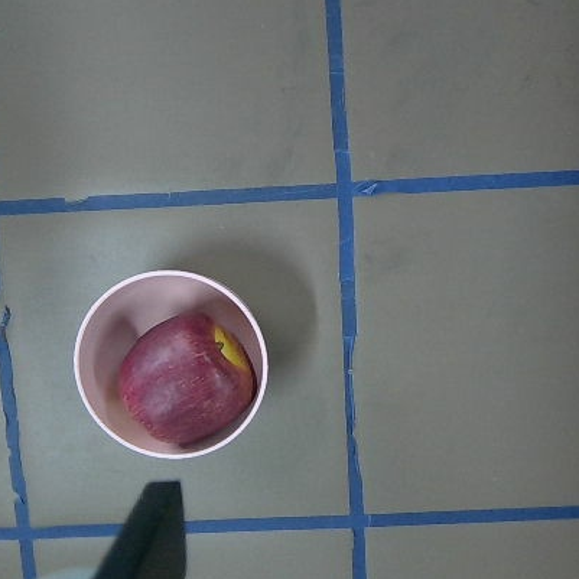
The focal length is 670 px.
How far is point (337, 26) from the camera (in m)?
0.436
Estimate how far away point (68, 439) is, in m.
0.481
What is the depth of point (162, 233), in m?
0.458
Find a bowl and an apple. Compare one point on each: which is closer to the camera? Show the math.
Bowl: at (146, 299), depth ~ 45.1 cm
Apple: at (188, 380), depth ~ 40.0 cm
Depths: 40.0 < 45.1
Closer to the camera: apple
